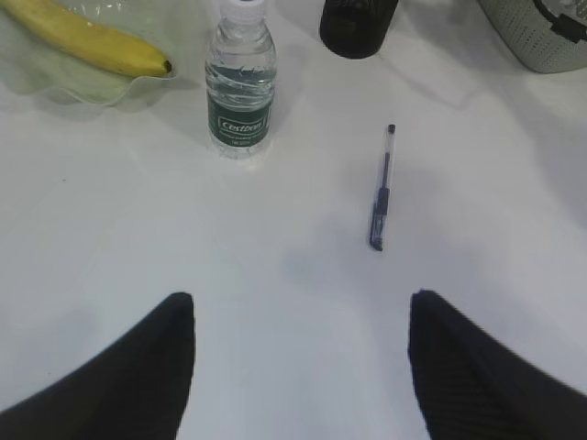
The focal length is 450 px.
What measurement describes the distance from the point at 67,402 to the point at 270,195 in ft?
1.212

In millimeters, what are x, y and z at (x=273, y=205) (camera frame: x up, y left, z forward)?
(-1, 19, 433)

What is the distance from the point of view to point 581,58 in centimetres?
53.5

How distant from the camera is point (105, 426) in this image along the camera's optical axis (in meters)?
0.069

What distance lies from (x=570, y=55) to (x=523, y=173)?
163 mm

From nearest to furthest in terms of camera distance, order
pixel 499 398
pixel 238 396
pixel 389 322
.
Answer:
pixel 499 398 < pixel 238 396 < pixel 389 322

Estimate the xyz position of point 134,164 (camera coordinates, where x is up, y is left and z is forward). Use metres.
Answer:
(0.038, 0.153, 0.435)

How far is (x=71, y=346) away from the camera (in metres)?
0.354

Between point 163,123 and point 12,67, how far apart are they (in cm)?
14.9

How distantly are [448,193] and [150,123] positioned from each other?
313mm

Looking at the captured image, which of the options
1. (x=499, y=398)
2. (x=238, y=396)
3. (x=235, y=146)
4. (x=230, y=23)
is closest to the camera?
(x=499, y=398)

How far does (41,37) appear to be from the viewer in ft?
1.512

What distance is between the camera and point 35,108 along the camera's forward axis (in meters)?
0.450

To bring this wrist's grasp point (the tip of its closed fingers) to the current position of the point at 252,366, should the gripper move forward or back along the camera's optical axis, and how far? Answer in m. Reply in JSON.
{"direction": "forward", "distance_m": 0.243}

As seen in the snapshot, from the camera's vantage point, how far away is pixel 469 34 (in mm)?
583

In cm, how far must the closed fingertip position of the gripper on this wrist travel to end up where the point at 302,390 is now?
26.6

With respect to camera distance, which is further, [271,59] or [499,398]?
[271,59]

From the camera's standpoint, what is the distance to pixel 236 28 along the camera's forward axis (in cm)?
32.6

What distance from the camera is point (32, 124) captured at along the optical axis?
0.441m

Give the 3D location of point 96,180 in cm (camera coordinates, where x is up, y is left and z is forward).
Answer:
(2.3, 18.3, 42.2)

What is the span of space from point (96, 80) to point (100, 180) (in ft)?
0.389

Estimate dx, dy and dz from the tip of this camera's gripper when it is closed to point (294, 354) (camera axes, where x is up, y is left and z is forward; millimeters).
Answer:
(-92, 1, 252)

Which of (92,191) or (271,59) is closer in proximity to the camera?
(271,59)

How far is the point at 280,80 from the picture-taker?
50.9 cm

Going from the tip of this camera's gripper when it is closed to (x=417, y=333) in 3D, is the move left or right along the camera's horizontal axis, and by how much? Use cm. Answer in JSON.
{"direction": "right", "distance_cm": 2.8}

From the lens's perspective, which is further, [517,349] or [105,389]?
[517,349]

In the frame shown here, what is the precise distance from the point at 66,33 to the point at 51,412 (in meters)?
0.474
